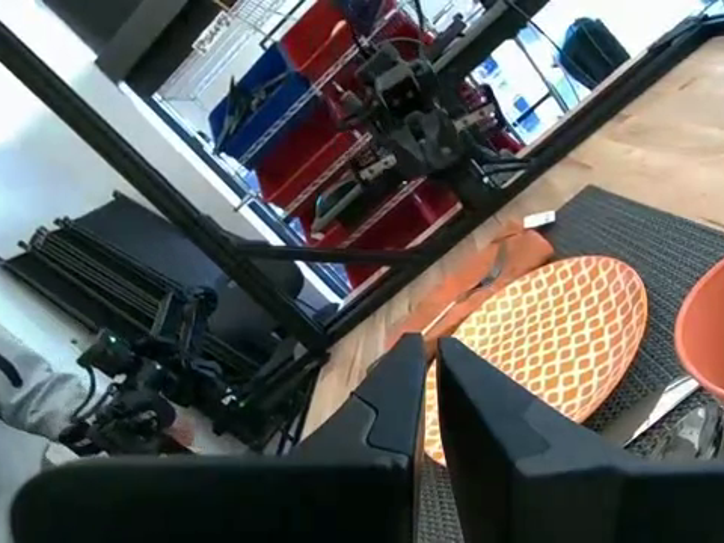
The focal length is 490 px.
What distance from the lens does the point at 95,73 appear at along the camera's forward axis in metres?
3.17

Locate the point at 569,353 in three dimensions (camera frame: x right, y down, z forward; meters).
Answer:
(0.159, 0.063, 0.365)

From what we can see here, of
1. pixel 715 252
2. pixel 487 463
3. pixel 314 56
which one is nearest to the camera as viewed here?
pixel 487 463

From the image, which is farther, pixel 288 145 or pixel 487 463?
pixel 288 145

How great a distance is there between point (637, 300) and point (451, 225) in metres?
0.46

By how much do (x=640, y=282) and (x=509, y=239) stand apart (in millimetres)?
241

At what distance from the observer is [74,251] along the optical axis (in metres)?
2.91

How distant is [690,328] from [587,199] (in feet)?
1.32

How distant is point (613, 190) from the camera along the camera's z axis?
51.5cm

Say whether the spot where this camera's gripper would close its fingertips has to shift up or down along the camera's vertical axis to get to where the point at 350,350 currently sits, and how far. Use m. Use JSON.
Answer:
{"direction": "down", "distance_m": 0.102}

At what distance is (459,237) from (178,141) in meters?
2.99

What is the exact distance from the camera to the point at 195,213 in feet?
2.54

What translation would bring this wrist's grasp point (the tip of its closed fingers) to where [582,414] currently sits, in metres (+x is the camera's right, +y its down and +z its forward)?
(0.126, 0.073, 0.197)

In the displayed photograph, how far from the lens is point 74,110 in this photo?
70.2 cm

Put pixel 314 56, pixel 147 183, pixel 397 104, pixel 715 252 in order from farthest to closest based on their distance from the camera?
pixel 314 56
pixel 147 183
pixel 397 104
pixel 715 252

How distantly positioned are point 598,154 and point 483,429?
641 mm

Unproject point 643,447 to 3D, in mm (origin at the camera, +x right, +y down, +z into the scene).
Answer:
(160, 100, 268)

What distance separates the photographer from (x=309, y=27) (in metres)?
2.40

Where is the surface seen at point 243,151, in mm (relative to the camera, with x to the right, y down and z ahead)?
(-651, -663, 2733)

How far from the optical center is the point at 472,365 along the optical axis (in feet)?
0.29

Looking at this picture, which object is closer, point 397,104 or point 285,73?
point 397,104

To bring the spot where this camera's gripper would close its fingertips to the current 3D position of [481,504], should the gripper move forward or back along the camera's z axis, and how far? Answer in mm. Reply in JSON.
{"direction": "back", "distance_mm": 38}

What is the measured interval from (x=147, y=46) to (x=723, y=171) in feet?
11.03

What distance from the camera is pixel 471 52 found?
1.01 m

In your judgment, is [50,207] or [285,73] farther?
[50,207]

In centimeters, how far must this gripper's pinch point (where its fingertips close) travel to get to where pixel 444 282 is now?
52.5

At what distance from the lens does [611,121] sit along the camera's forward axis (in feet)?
2.19
